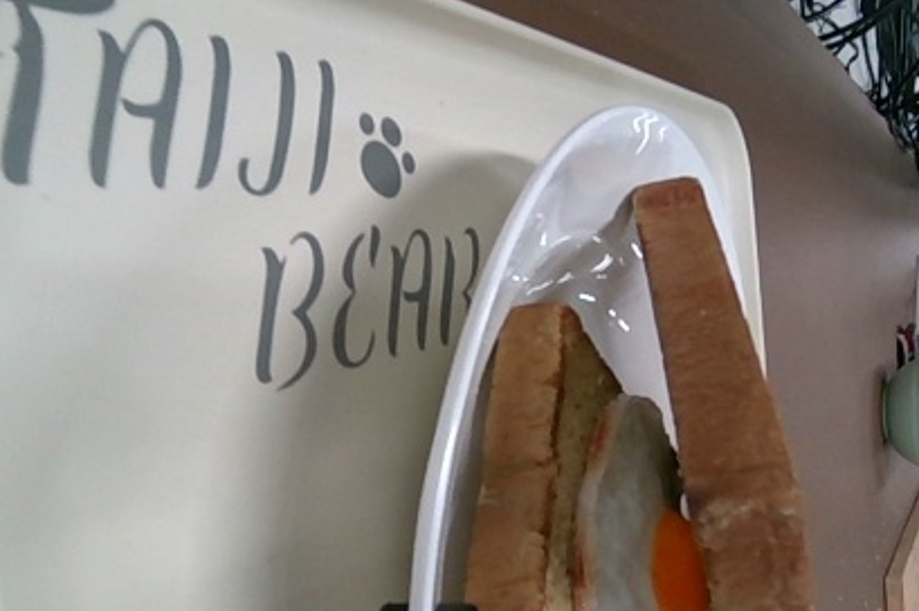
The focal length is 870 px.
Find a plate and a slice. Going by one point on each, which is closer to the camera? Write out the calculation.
Plate: pixel (565, 248), depth: about 21.9 cm
Slice: pixel (744, 497), depth: about 16.0 cm
Comparison: 16.0 < 21.9
Answer: slice
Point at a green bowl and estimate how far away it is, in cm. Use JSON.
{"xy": [917, 396], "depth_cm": 84.1}
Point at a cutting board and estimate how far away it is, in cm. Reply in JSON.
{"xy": [913, 580], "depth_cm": 89.2}
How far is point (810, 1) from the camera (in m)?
0.673
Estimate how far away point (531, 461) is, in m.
0.184
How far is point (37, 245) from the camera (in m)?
0.136
